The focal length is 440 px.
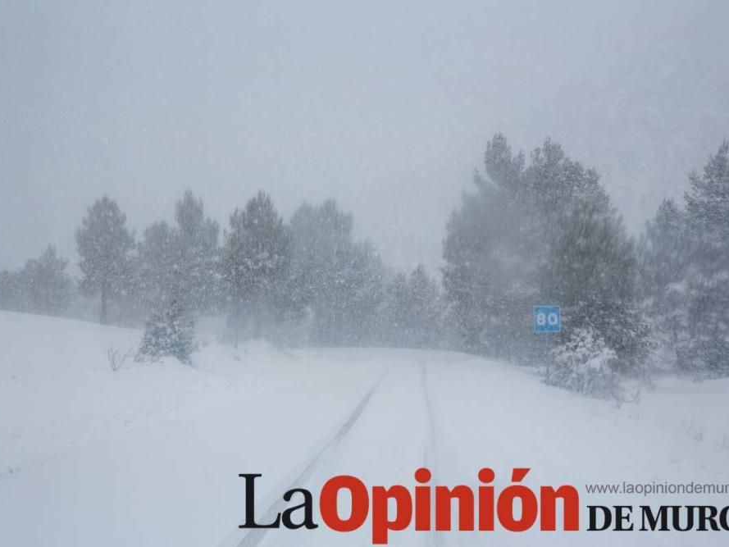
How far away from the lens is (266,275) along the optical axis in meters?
38.7

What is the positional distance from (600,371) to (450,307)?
67.1 feet

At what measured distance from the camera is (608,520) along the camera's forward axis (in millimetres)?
4938

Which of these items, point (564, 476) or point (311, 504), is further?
point (564, 476)

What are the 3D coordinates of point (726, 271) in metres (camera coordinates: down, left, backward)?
(-0.10, -24.05, -28.51)

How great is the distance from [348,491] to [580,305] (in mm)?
20120

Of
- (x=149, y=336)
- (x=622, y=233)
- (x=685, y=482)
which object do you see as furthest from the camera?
(x=622, y=233)

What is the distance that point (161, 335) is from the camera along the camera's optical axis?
2012cm

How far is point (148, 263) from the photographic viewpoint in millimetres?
59756

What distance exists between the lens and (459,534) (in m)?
4.61

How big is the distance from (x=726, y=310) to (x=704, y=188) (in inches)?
327

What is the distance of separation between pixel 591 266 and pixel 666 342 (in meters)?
13.3

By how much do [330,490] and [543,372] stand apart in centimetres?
2356

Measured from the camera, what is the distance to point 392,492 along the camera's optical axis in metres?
5.64

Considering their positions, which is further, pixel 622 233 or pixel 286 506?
pixel 622 233

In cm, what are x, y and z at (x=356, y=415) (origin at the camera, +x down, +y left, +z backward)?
(373, 21, -1143)

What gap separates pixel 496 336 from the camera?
39756 millimetres

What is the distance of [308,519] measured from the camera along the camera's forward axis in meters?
4.88

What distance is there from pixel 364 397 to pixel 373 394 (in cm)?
105

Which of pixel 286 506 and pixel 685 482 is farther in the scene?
pixel 685 482

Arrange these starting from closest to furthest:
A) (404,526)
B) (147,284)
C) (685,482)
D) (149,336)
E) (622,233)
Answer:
(404,526) < (685,482) < (149,336) < (622,233) < (147,284)

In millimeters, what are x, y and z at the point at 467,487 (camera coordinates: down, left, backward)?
(2924, -1400, -5916)

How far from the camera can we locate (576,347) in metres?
20.3
